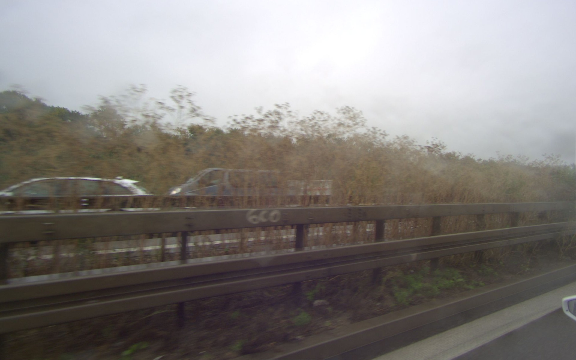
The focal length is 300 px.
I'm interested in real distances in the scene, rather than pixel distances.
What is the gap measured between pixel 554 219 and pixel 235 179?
26.6 feet

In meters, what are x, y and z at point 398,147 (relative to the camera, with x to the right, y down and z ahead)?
(1.97, -0.61, 5.34)

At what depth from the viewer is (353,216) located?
3.80m

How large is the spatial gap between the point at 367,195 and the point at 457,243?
207 cm

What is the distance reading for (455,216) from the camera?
5.91 meters

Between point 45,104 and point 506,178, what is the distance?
28.9m

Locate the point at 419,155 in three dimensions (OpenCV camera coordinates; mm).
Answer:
(2068, -414, 4723)

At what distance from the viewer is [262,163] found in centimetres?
365

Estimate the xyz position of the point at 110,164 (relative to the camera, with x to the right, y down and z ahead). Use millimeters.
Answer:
(-1944, -187, 3205)

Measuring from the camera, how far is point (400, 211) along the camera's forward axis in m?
4.24

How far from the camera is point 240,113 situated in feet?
13.2

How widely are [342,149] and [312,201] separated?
87 cm

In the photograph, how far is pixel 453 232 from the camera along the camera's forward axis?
5208 millimetres

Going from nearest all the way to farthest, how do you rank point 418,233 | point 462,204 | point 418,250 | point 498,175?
point 418,250 < point 418,233 < point 462,204 < point 498,175

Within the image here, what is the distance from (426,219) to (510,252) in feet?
7.03

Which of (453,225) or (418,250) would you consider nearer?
(418,250)

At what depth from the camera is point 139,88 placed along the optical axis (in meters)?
3.16

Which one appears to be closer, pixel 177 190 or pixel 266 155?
pixel 177 190

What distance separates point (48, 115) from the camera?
22864 millimetres

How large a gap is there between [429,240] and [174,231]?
11.1 feet

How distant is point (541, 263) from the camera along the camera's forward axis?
17.3ft

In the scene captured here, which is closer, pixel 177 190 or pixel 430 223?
pixel 177 190

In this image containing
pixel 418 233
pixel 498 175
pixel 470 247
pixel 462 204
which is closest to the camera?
pixel 418 233
